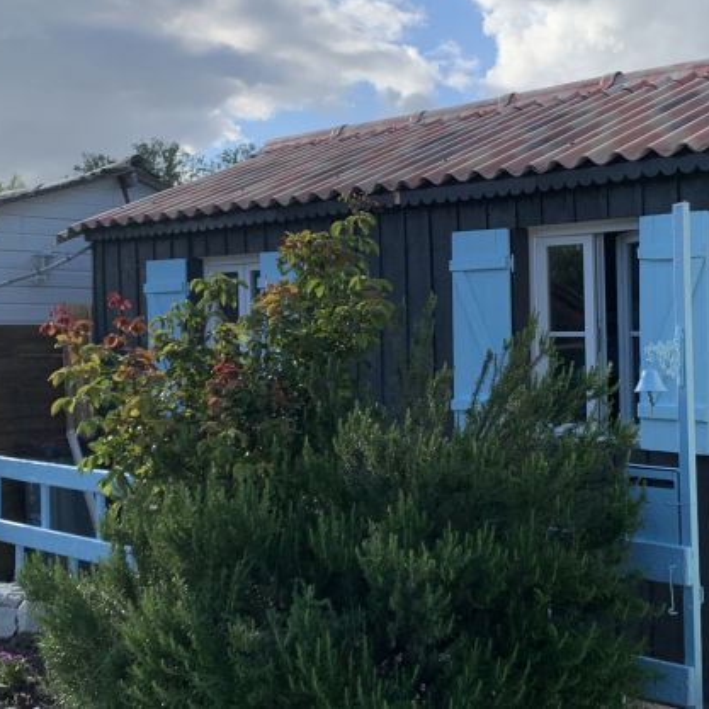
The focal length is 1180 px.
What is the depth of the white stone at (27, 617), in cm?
728.9
